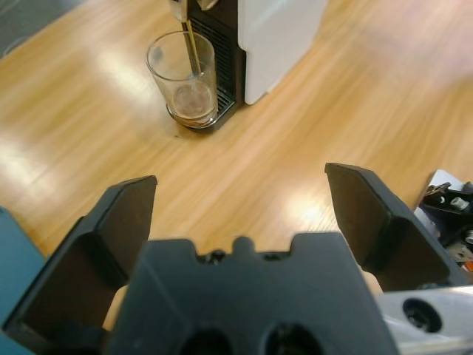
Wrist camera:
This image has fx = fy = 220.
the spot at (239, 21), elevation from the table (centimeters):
14
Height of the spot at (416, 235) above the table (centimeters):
22
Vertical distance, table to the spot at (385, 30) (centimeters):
0
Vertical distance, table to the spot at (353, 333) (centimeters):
24
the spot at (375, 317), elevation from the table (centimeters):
24
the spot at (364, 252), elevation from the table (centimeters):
20
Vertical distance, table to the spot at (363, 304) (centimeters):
24
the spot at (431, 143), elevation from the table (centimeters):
0
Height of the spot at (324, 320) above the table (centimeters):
24
